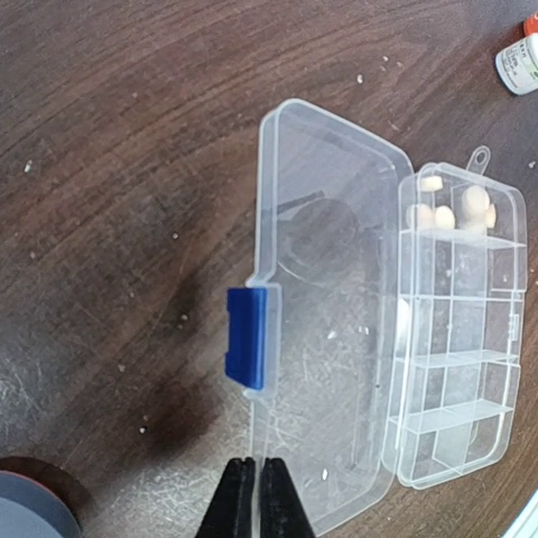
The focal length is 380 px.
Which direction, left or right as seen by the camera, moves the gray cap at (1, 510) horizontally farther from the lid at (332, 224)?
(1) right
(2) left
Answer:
(2)
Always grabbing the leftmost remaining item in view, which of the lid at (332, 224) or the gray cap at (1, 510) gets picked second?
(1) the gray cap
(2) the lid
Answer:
(2)
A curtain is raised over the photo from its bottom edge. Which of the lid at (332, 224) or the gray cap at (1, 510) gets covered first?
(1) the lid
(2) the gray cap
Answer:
(2)
